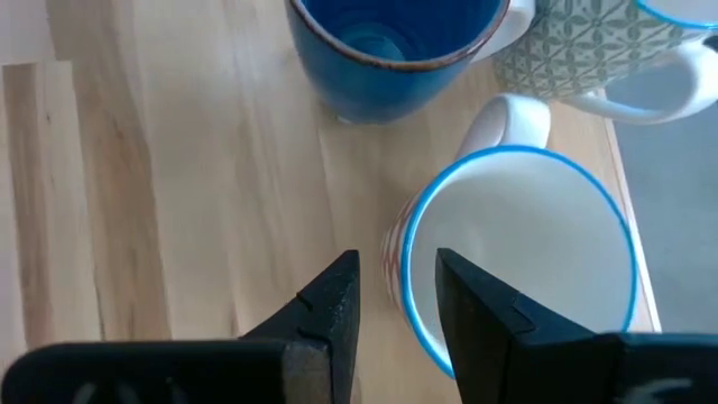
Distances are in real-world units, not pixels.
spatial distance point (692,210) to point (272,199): 152.9 centimeters
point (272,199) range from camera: 26.1 centimeters
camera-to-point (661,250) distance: 120.0 centimeters
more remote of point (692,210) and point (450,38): point (692,210)
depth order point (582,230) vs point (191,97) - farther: point (191,97)
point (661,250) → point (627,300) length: 140.0 centimeters
